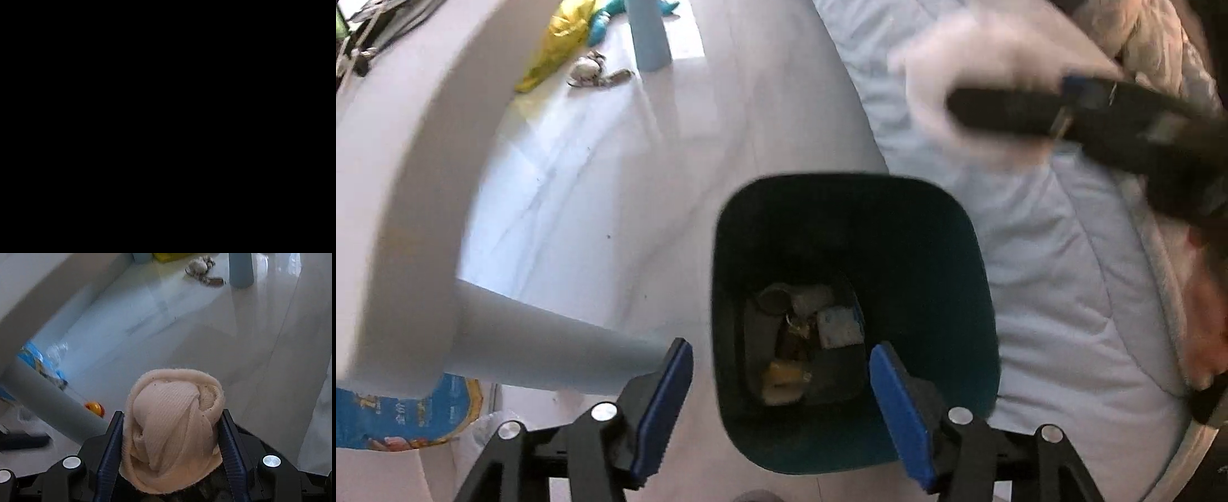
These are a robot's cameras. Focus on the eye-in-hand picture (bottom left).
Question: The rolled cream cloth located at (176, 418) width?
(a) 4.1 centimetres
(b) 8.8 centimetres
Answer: a

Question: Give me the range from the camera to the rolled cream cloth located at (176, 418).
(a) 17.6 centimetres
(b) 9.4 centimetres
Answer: b

